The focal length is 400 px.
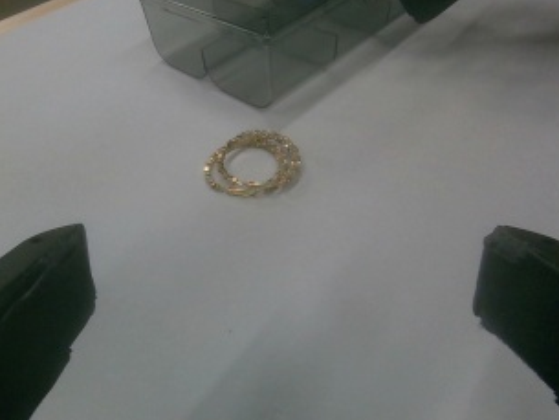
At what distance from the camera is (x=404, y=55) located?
11.08 inches

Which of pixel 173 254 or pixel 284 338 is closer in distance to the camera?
pixel 284 338

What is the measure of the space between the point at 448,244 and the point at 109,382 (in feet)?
0.494

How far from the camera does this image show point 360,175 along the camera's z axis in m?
0.209

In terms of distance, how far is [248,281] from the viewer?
170mm

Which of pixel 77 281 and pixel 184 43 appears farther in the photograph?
pixel 184 43

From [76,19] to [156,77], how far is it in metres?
0.156

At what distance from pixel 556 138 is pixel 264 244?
0.542 ft

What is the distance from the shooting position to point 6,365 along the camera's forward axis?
5.8 cm

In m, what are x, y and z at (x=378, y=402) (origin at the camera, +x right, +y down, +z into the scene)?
(0.034, 0.066, 0.139)

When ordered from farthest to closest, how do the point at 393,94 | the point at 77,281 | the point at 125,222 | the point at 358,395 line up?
1. the point at 393,94
2. the point at 125,222
3. the point at 358,395
4. the point at 77,281

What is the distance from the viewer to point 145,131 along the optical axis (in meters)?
0.241

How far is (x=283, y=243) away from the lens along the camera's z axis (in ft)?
0.600

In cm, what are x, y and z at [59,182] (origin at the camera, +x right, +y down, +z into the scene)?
(-12.5, -1.6, 21.4)

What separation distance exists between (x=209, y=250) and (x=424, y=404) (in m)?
0.103

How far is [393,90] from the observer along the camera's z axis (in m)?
0.256

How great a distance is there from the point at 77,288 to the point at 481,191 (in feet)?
0.606

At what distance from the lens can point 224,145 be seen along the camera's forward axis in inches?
8.86

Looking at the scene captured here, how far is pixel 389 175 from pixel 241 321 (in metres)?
0.107

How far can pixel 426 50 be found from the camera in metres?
0.285

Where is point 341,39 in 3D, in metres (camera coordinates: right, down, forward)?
(0.039, -0.110, 0.261)

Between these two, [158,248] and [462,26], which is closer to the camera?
[158,248]

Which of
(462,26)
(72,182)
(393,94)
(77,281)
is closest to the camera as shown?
(77,281)
